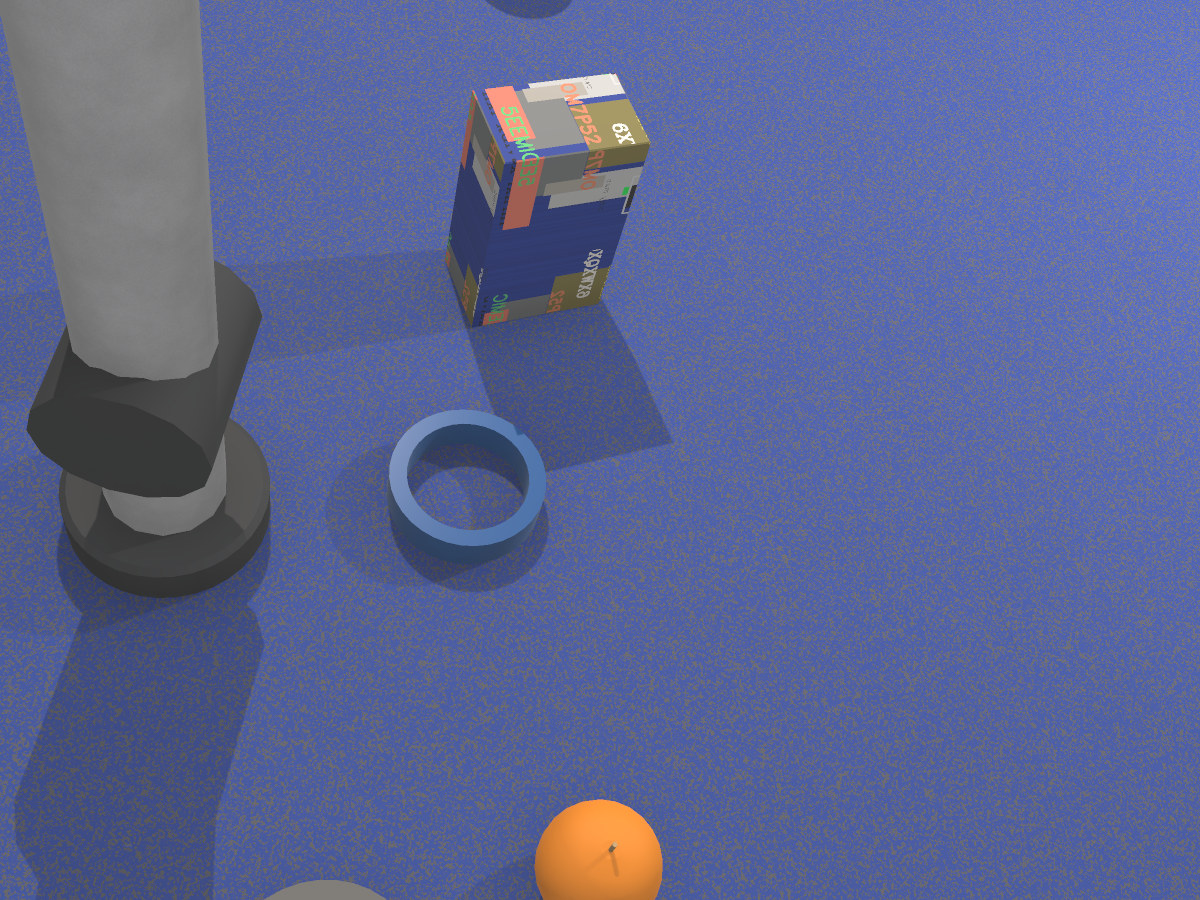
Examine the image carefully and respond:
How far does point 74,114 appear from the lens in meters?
0.485

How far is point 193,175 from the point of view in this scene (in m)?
0.540

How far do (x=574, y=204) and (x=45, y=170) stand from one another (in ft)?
1.248

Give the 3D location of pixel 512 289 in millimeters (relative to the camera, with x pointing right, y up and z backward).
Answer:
(-58, 107, -898)

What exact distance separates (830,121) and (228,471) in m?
0.585

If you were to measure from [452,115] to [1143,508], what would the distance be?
58.3cm

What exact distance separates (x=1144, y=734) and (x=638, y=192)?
0.518 metres

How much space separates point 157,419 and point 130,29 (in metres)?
0.217

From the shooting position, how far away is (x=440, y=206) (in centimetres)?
97.1

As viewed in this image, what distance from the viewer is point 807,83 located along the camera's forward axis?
1.119 meters

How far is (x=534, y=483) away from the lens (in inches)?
32.98

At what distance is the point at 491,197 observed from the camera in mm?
820

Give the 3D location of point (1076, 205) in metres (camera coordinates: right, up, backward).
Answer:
(0.392, 0.201, -1.107)

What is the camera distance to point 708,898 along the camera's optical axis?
2.457 feet

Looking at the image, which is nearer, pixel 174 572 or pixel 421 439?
pixel 174 572

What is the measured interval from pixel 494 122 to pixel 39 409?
0.315 metres

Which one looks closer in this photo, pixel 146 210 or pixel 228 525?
pixel 146 210

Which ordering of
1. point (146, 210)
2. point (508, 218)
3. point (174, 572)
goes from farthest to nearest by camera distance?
point (508, 218), point (174, 572), point (146, 210)

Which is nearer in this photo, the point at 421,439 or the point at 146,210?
the point at 146,210

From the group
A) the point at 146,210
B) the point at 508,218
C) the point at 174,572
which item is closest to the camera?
the point at 146,210

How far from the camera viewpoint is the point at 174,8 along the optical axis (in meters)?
0.466

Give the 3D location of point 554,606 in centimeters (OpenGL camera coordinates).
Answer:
(-2.8, -9.6, -82.3)

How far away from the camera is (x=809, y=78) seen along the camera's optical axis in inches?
44.20
